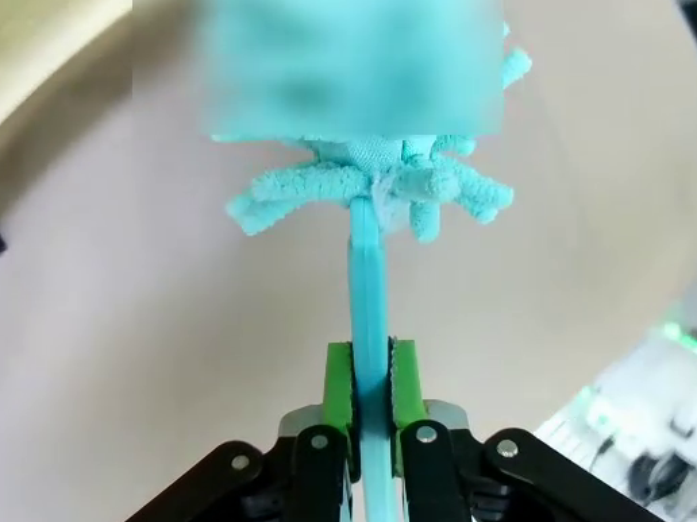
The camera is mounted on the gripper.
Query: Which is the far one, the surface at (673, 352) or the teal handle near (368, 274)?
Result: The surface at (673, 352).
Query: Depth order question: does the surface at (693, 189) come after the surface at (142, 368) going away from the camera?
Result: Yes.
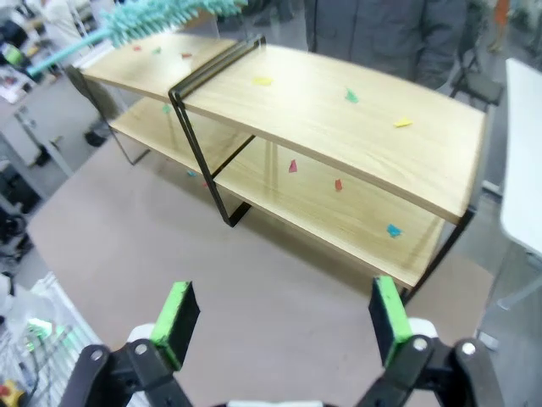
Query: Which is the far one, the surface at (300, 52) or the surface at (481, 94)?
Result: The surface at (481, 94).
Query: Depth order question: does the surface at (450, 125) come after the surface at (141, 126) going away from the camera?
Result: No.
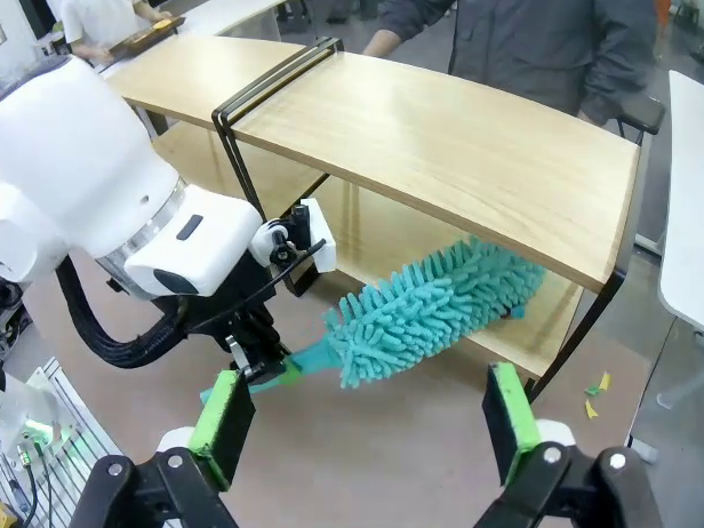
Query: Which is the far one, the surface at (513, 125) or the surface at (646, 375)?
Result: The surface at (646, 375).
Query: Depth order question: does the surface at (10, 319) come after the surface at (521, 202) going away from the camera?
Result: Yes.
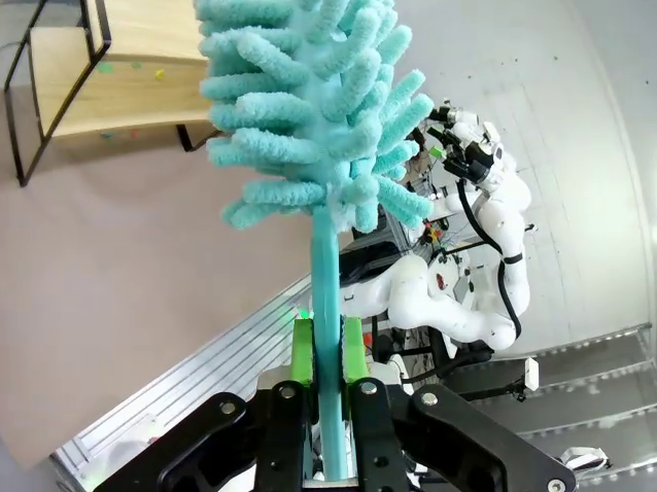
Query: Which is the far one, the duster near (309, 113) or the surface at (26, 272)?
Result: The surface at (26, 272).
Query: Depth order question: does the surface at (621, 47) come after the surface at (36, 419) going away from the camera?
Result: Yes.
